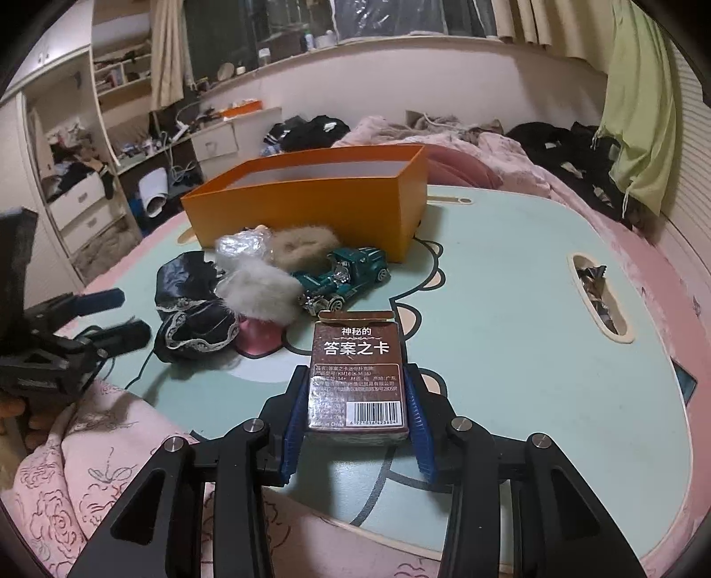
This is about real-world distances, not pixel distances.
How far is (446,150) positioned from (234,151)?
1206 millimetres

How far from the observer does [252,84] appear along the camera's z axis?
1202mm

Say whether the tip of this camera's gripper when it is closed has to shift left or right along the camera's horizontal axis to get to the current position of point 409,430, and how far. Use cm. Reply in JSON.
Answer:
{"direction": "right", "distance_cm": 1.9}

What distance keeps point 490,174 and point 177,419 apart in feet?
1.692

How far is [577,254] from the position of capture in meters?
0.183

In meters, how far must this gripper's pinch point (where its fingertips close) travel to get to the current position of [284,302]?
0.056

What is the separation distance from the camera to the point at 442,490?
86 mm

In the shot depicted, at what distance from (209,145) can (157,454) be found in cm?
161.7

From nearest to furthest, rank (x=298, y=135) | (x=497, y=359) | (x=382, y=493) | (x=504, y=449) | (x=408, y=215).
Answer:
(x=504, y=449)
(x=382, y=493)
(x=497, y=359)
(x=408, y=215)
(x=298, y=135)

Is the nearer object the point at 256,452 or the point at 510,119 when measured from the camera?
the point at 256,452

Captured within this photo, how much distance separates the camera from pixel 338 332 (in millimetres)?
122

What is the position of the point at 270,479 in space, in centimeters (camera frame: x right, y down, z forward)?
(-2.4, 4.9, 6.2)

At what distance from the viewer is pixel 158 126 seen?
135.2 cm

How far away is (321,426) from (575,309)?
0.570ft

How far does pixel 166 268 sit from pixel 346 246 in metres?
0.134

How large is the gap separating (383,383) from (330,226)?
131 millimetres

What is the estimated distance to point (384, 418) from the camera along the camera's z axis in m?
0.095

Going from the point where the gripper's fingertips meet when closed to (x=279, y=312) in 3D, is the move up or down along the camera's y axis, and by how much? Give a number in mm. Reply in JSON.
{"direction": "up", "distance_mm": 31}

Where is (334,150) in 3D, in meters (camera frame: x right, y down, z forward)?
(-0.025, -0.172, 0.275)

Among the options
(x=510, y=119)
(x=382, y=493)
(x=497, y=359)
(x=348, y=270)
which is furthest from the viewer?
(x=510, y=119)

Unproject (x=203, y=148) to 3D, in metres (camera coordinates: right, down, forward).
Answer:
(-0.861, -0.867, 1.189)

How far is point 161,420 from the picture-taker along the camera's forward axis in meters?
0.107

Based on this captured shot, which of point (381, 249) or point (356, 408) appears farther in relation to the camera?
point (381, 249)

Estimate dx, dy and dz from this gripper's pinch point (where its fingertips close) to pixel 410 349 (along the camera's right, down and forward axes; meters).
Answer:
(0.028, -0.011, 0.014)

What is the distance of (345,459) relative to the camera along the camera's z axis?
10.3cm

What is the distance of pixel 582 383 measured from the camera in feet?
0.343

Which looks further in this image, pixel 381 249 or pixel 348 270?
pixel 381 249
